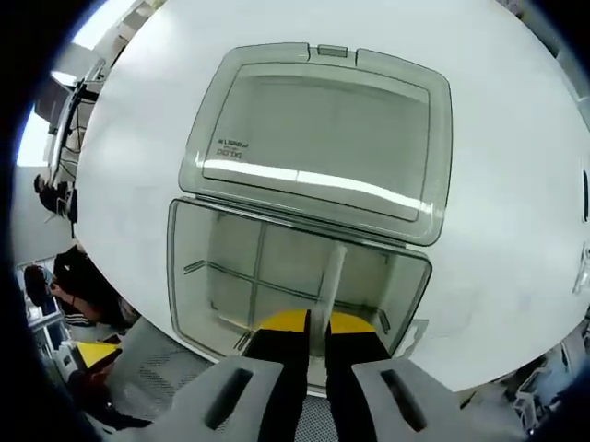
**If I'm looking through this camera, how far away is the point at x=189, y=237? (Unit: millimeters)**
124

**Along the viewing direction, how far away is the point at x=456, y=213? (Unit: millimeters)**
124

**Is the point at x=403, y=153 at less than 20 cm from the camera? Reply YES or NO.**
YES.

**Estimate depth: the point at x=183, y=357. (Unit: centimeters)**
17.6

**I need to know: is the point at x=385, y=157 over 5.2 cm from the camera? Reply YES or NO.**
YES.

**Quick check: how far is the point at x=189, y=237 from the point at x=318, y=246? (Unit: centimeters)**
9.7

